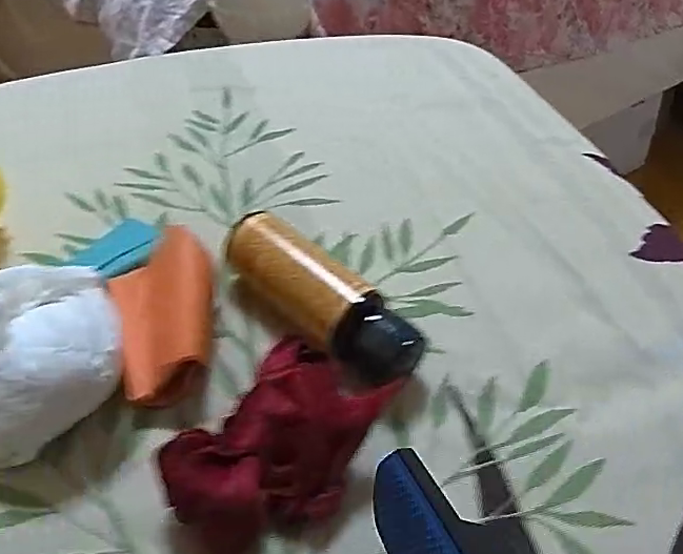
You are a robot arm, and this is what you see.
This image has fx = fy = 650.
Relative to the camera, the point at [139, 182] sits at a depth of 0.26 meters.
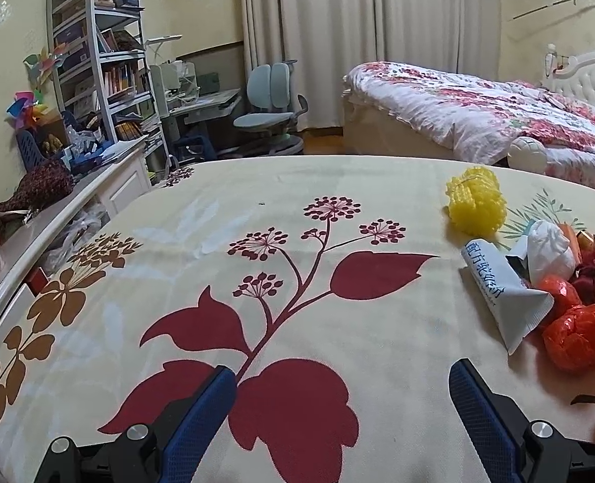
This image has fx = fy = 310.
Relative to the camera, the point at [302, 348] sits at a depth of 0.18 meters.
